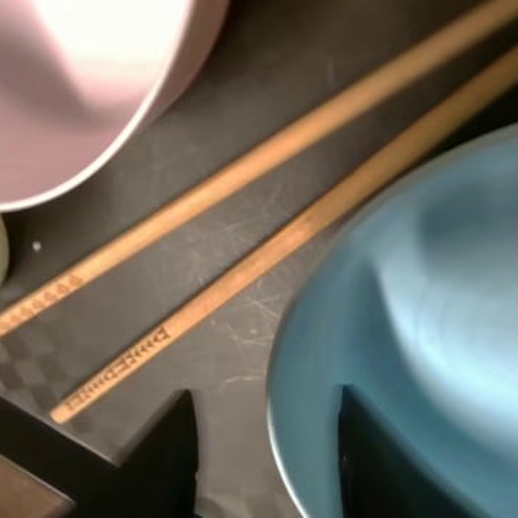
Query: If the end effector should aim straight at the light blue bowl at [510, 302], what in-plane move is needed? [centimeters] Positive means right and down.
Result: (6.5, -1.1)
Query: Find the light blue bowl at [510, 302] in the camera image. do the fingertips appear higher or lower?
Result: lower
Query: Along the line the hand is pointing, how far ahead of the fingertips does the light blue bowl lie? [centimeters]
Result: 3.2
